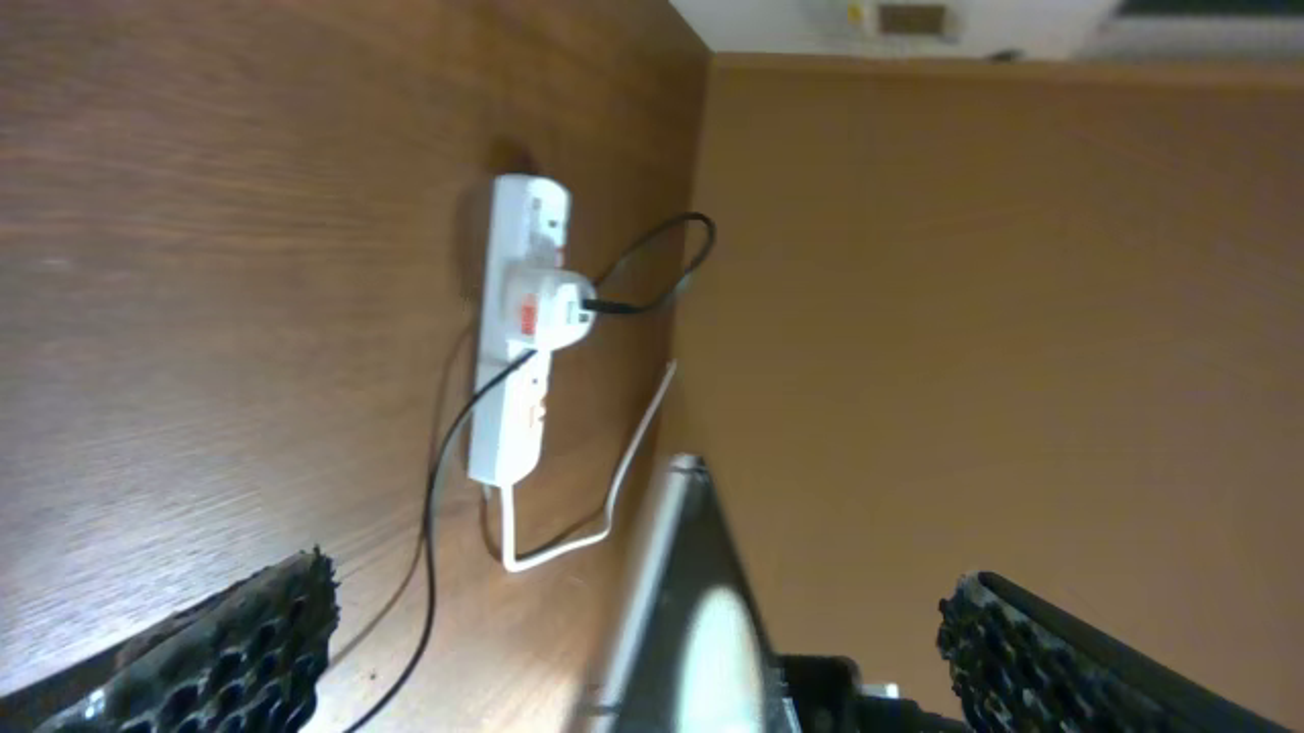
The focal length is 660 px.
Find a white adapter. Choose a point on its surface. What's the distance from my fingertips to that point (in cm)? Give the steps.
Where the fingertips would meet: at (646, 602), depth ~ 9.5 cm
White adapter: at (536, 318), depth ~ 39.9 cm
Forward = object depth - fingertip depth = 39.9 - 9.5 = 30.4 cm
Right of the fingertips ~ -6.9 cm
Down from the fingertips ~ -6.3 cm
Distance = sqrt(forward**2 + right**2 + down**2) = sqrt(30.4**2 + (-6.9)**2 + (-6.3)**2) = 31.8 cm
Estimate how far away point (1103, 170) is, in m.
0.634
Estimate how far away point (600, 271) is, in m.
0.587
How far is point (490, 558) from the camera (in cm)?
49.8
